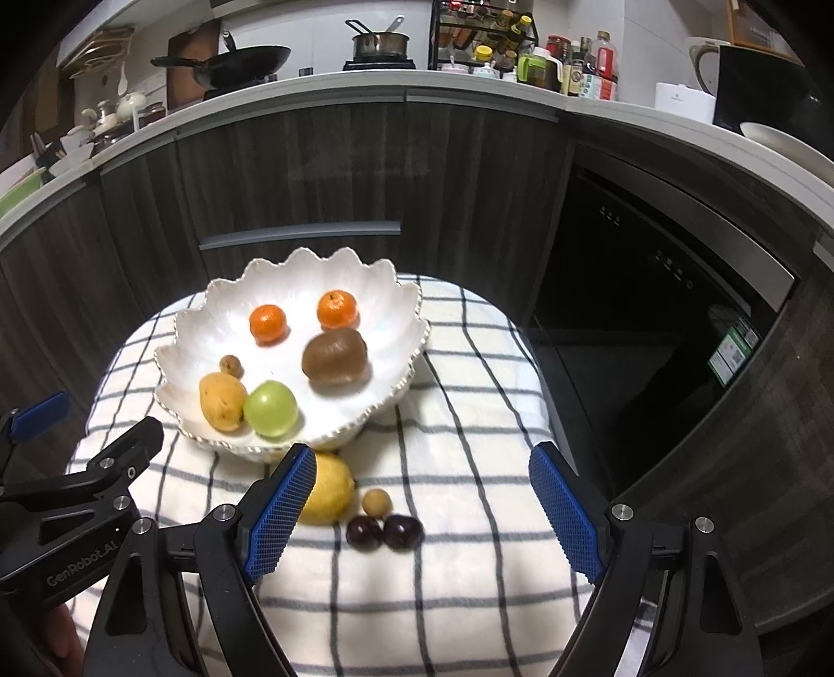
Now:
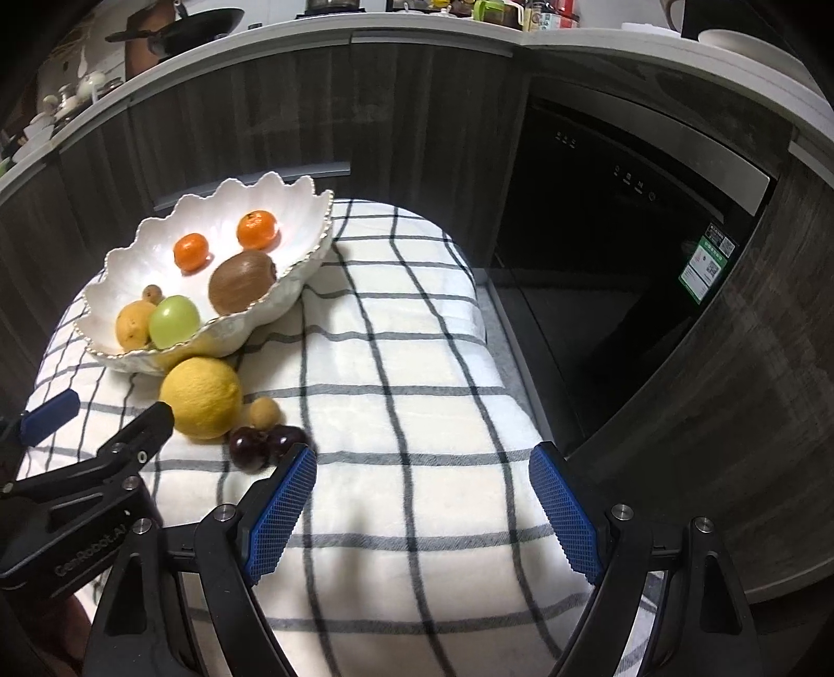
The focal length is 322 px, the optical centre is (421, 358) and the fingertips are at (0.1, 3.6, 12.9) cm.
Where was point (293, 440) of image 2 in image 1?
[409, 528]
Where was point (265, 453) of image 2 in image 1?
[381, 537]
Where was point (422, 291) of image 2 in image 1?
[498, 385]
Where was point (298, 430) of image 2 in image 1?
[412, 520]
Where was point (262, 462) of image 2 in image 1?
[377, 544]
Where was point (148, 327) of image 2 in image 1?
[242, 410]
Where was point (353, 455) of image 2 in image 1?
[454, 536]
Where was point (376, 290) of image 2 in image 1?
[458, 383]
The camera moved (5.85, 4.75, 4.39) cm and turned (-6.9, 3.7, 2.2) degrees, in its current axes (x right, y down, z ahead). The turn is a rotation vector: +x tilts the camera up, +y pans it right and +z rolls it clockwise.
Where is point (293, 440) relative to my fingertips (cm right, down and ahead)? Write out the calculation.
Same point in image 1: (409, 528)
Lens distortion: too large to triangulate
Estimated depth ≈ 17.4 cm
Right of the camera ≈ -7.5 cm
Down from the camera ≈ 4.8 cm
Offset = (right, down, depth) - fingertips = (-7.5, 4.8, 17.4) - (0.1, 3.6, 12.9) = (-7.6, 1.2, 4.5) cm
Would the fingertips close on that exact spot? no
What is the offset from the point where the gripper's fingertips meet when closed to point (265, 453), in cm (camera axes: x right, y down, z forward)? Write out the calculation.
Same point in image 1: (381, 537)
Lens distortion: too large to triangulate
Estimated depth ≈ 17.5 cm
Right of the camera ≈ -9.6 cm
Down from the camera ≈ 5.8 cm
Offset = (right, down, depth) - fingertips = (-9.6, 5.8, 17.5) - (0.1, 3.6, 12.9) = (-9.7, 2.2, 4.6) cm
Would the fingertips close on that exact spot? no
